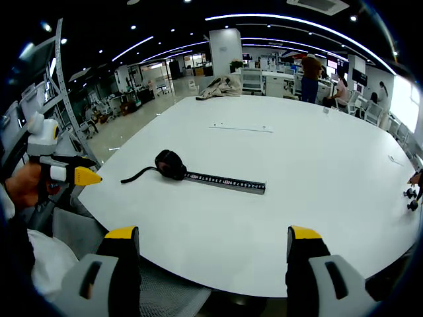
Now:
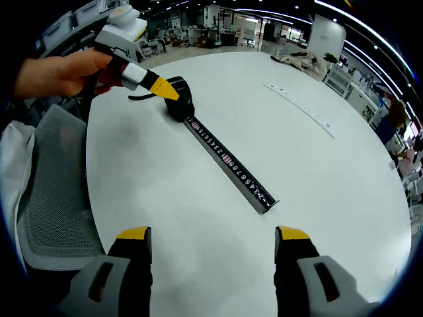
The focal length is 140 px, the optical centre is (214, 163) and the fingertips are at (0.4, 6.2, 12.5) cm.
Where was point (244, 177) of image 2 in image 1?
[242, 184]
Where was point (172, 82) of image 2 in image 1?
[165, 156]
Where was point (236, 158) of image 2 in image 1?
[231, 178]
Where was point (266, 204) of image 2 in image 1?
[262, 187]
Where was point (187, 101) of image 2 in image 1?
[181, 165]
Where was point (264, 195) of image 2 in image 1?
[257, 185]
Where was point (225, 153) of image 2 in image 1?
[224, 180]
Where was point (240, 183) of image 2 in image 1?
[242, 188]
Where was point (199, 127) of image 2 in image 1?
[198, 176]
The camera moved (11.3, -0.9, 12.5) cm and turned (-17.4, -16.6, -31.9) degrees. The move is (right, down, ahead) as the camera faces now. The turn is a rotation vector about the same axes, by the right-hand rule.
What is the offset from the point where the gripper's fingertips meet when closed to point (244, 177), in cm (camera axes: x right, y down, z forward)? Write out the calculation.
Match in image 1: (242, 184)
Lens distortion: small
Without the rotation = (242, 184) rotated by (17.4, 16.6, 31.9) degrees = (280, 167)
Shift in x = 280 - 244 = 36 px
Pixels from centre = 280 - 214 = 66 px
Depth = (focal length · move right - pixels from centre · move ahead) / shift = (140 · 11.3 - 66 · 12.5) / 36 = (1582 - 825) / 36 = 757 / 36 = 21.0 cm
Right of the camera ≈ 4.7 cm
Down from the camera ≈ 2.2 cm
From the fingertips = (right, down, depth) - fingertips = (4.7, 2.2, 21.0) - (0.4, 6.2, 12.5) = (4.3, -4.0, 8.5) cm
Would closing now pinch that exact spot? no
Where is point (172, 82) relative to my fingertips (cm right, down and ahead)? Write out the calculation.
Match in image 1: (165, 156)
Lens distortion: too large to triangulate
Depth ≈ 23.7 cm
Right of the camera ≈ -8.2 cm
Down from the camera ≈ -16.2 cm
From the fingertips = (right, down, depth) - fingertips = (-8.2, -16.2, 23.7) - (0.4, 6.2, 12.5) = (-8.6, -22.4, 11.2) cm
Would closing now pinch that exact spot? no
